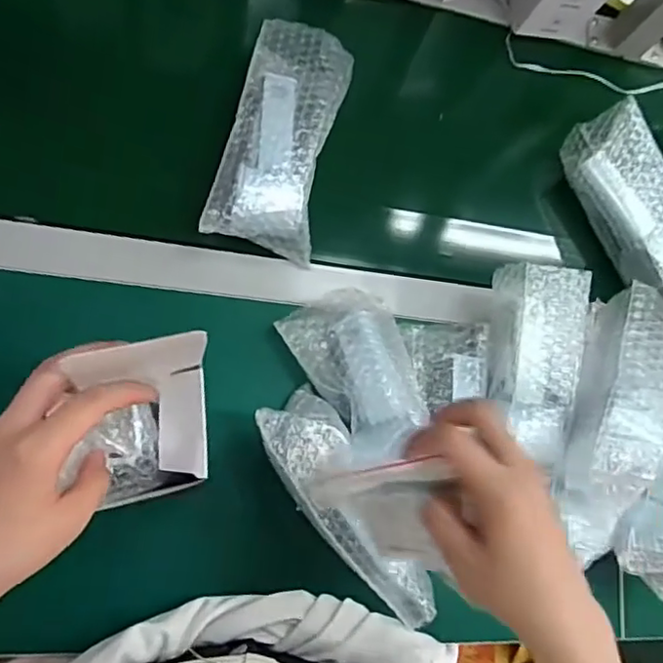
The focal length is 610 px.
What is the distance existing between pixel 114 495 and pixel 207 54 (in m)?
0.679

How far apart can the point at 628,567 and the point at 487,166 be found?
2.303 feet

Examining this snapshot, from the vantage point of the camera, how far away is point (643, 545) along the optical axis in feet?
1.638

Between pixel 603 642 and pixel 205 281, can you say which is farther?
pixel 205 281

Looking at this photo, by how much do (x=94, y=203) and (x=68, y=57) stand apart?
213 mm

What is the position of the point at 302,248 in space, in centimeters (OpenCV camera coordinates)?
(-2.5, -7.4, 55.4)

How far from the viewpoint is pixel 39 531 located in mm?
291

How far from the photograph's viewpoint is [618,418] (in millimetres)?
490

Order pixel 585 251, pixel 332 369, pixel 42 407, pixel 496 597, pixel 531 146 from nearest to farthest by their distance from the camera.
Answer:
pixel 496 597 < pixel 42 407 < pixel 332 369 < pixel 585 251 < pixel 531 146

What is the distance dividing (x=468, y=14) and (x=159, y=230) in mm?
559

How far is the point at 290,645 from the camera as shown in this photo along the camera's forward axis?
44.9 centimetres

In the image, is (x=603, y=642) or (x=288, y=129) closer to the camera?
(x=603, y=642)

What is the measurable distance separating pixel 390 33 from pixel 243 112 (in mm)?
306

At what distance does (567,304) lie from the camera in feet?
1.731

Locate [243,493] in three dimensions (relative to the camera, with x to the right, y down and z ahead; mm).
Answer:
(-74, 138, 512)

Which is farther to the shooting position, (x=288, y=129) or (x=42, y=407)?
(x=288, y=129)

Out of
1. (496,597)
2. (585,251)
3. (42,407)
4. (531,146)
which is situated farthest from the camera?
(531,146)

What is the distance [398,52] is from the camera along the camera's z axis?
2.541ft

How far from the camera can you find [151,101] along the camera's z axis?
2.898ft

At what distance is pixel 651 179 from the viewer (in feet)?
2.044

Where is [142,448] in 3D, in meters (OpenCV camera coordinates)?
(-0.110, 0.069, 0.359)

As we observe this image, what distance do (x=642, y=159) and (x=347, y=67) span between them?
31.1 cm

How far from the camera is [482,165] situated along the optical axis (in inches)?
40.44
